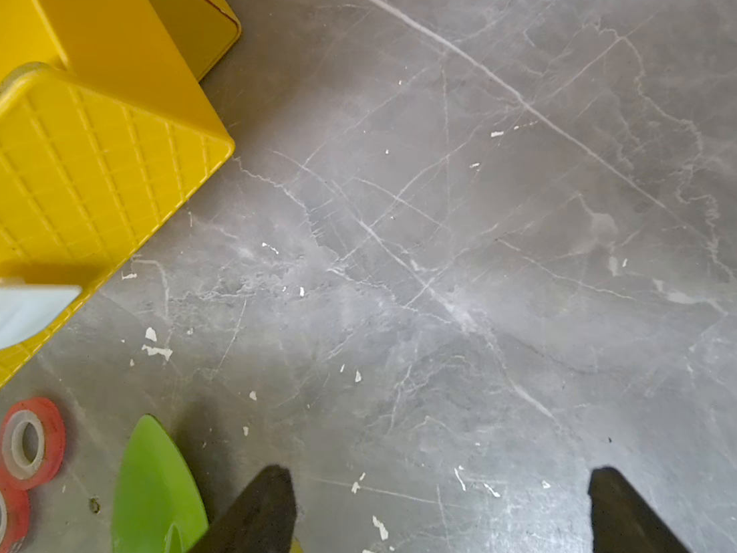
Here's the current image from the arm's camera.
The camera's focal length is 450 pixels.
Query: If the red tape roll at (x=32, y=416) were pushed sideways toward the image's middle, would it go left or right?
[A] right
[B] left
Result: [A]
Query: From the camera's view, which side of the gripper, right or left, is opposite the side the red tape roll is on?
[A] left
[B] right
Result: [B]
